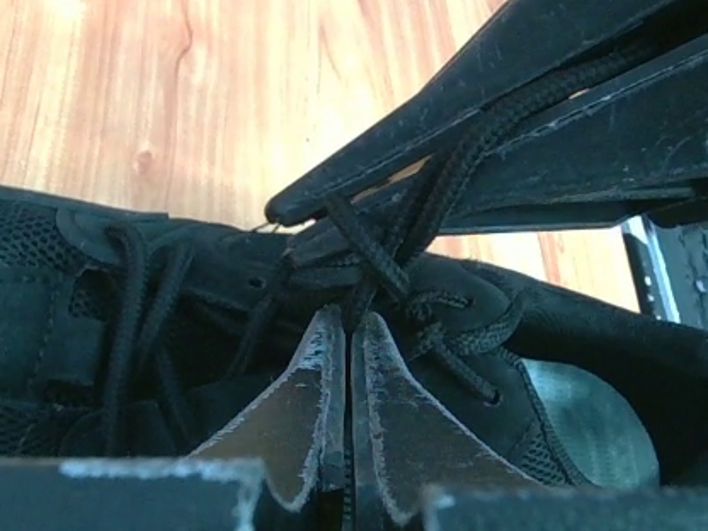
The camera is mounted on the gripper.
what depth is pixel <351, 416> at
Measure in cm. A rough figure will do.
10
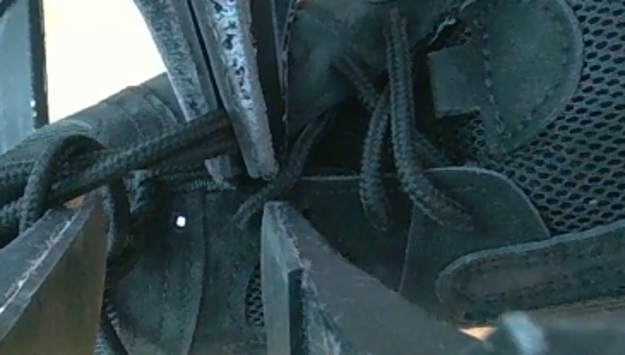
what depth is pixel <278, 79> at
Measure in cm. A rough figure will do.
14
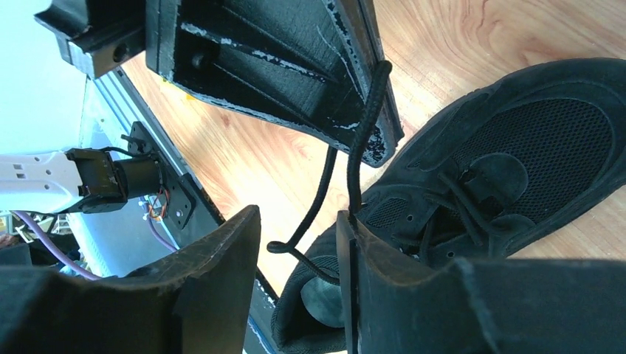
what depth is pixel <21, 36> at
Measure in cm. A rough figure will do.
53
